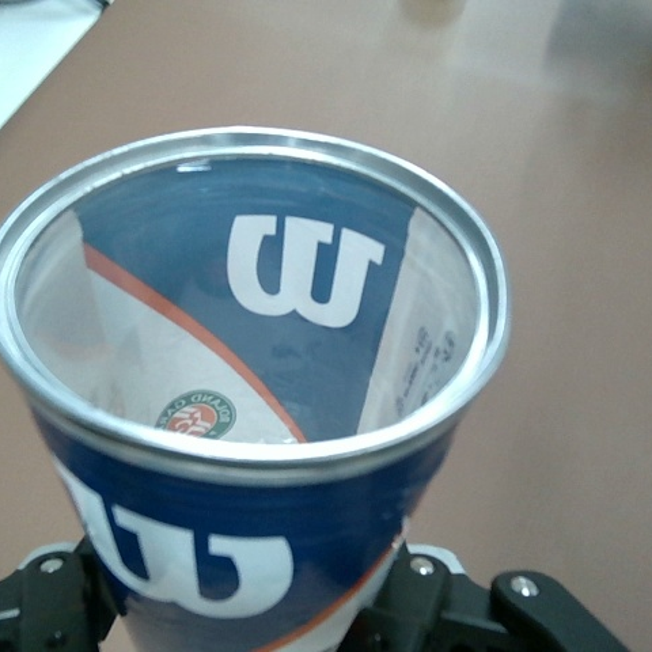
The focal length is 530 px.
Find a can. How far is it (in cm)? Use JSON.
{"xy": [247, 322], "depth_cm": 14.7}
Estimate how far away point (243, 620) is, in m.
0.09
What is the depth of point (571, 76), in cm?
45.6
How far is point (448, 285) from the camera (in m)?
0.11
